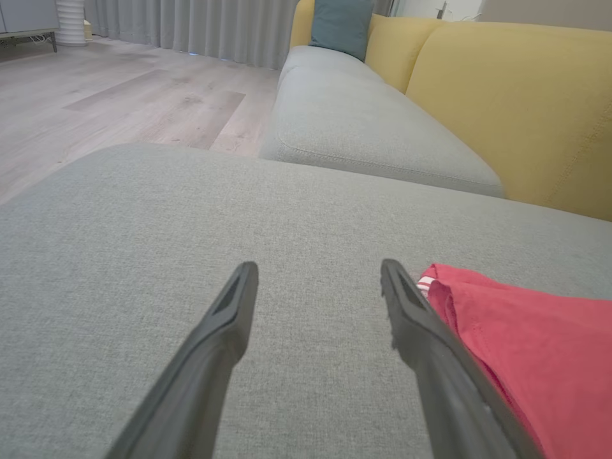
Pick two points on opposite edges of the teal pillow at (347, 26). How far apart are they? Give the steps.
Real size ≈ 42.9 cm
Endpoints: (313, 21), (367, 30)
Size in the image = sqrt((367 - 313)^2 + (30 - 21)^2) = 55 px
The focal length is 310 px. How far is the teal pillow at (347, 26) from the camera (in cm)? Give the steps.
Depth = focal length * real size / size in the image = 310 * 42.9 / 55 = 241.8 cm
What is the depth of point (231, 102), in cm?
199.9
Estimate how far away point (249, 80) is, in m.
2.65
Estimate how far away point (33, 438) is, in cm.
14.6
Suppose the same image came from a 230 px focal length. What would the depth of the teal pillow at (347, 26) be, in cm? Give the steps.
Depth = focal length * real size / size in the image = 230 * 42.9 / 55 = 179.4 cm
